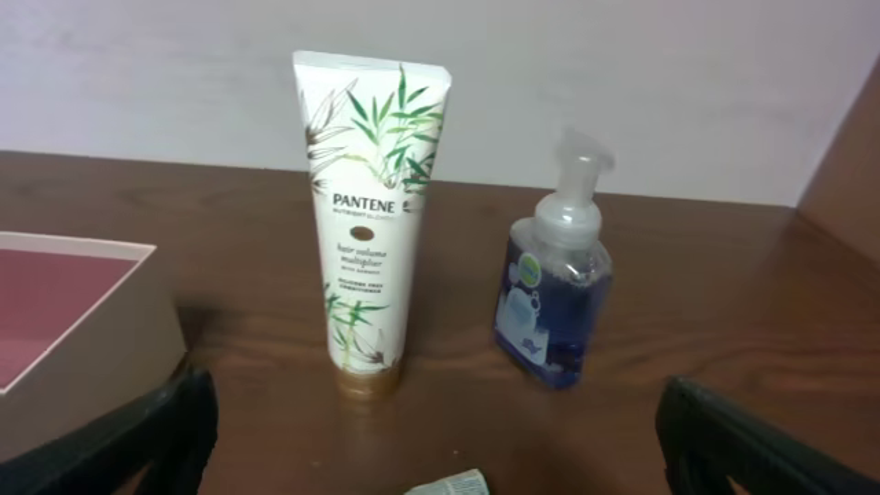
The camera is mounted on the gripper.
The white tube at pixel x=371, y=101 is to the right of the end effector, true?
No
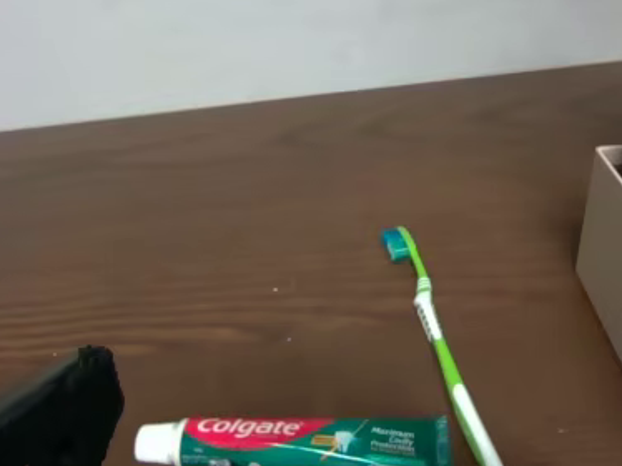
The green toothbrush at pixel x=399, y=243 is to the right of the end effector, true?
Yes
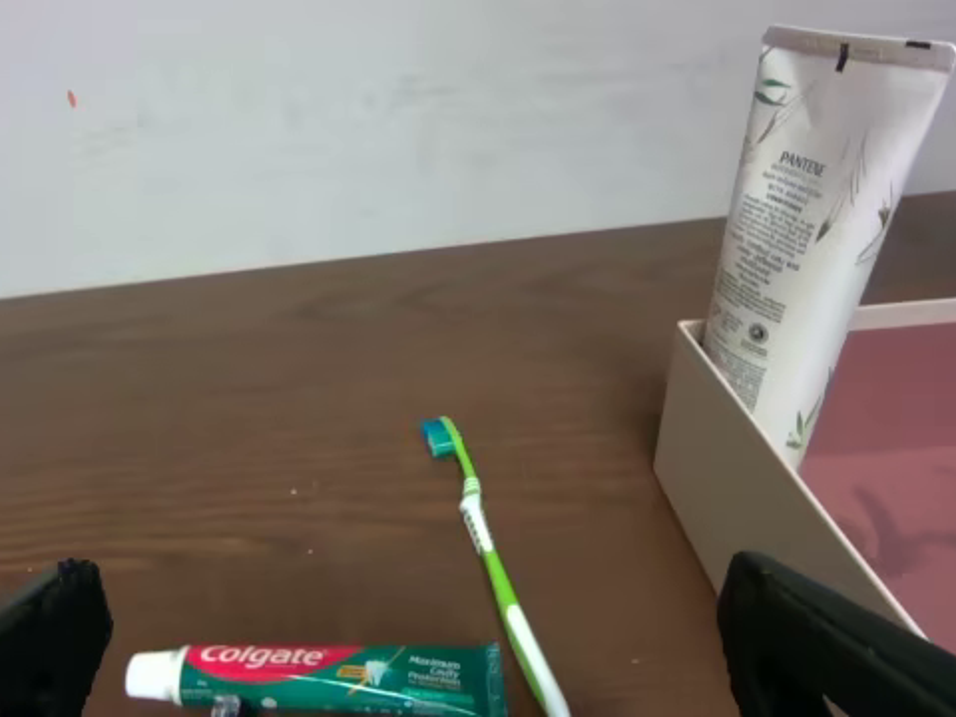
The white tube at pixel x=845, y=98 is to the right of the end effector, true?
Yes
